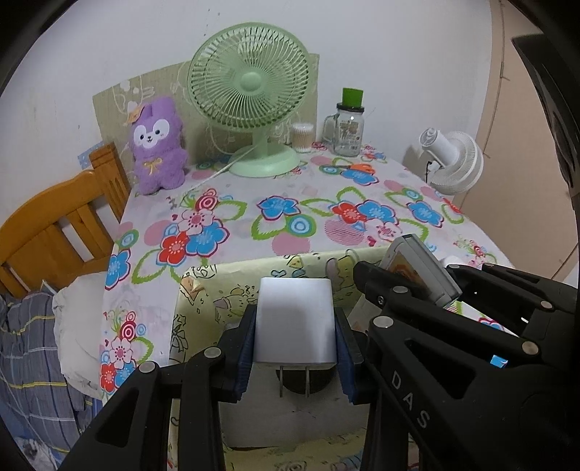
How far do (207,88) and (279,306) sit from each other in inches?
14.56

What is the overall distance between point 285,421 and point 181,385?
0.479 ft

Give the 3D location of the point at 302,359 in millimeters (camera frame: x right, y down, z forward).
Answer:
(5, 47, 91)

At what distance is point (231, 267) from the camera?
165 millimetres

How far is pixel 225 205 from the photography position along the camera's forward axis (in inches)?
15.08

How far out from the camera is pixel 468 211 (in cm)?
105.4

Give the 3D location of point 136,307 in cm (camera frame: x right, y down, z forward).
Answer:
(-20.8, 7.2, 23.9)

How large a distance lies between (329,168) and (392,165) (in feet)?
0.623

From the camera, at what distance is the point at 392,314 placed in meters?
0.082

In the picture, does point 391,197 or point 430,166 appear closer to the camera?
point 391,197

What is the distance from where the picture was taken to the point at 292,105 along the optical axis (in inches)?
13.39

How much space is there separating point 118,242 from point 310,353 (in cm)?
41.1

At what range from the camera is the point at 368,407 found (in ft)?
0.540

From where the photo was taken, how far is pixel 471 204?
1.016 metres

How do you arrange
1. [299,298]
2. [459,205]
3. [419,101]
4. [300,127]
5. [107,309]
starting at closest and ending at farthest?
1. [299,298]
2. [107,309]
3. [300,127]
4. [419,101]
5. [459,205]

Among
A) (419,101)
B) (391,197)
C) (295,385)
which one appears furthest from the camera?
(419,101)

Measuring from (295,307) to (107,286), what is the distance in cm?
33.0

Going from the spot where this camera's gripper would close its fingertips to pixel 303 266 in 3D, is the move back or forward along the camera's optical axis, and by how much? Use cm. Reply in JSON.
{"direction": "forward", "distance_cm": 4.4}

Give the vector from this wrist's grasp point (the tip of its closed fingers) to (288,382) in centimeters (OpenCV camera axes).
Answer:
(-0.3, 7.1, 3.1)

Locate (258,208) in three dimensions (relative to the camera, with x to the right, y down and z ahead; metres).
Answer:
(-0.058, -0.077, 0.376)

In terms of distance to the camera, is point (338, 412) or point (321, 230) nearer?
point (338, 412)

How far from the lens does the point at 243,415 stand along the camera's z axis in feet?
0.527

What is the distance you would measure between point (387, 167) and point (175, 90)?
56.2 centimetres

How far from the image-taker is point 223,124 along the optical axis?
33.9cm

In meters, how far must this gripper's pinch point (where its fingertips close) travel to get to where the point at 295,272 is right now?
0.050

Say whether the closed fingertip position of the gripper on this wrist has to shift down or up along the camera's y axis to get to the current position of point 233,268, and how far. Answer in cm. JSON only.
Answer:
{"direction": "up", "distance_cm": 2.3}
